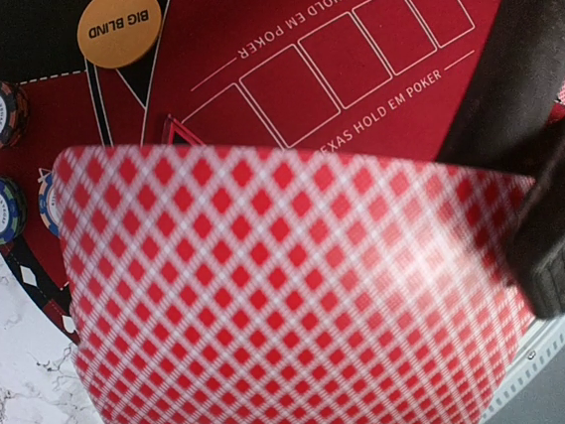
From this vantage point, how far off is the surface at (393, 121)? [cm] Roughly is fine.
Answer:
about 18 cm
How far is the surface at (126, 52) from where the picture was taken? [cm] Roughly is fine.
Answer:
about 15 cm
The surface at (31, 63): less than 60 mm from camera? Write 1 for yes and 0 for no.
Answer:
0
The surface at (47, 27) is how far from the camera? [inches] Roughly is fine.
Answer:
about 6 in
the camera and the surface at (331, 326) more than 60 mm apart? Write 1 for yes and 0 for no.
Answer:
0
